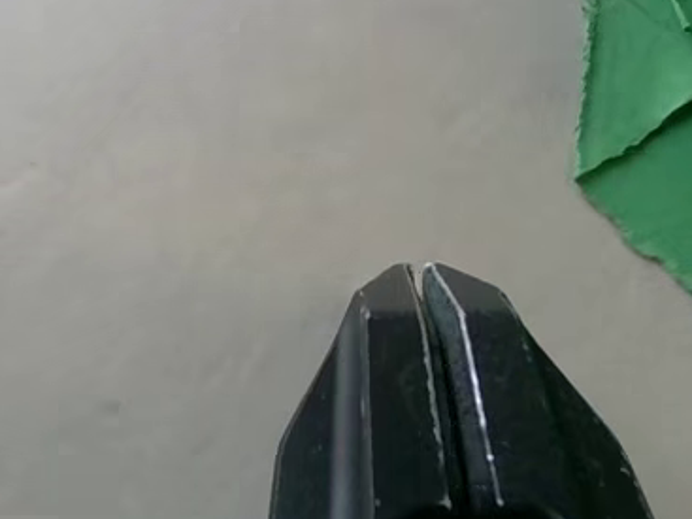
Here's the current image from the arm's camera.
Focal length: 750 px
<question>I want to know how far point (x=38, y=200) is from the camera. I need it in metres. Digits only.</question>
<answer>0.121</answer>
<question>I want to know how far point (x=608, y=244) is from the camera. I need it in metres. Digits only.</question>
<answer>0.112</answer>
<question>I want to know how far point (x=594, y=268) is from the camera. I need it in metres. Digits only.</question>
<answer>0.110</answer>
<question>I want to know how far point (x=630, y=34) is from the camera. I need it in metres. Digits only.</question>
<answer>0.123</answer>
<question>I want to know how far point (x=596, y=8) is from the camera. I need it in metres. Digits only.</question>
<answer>0.127</answer>
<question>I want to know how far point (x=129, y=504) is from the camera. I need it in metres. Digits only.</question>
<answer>0.101</answer>
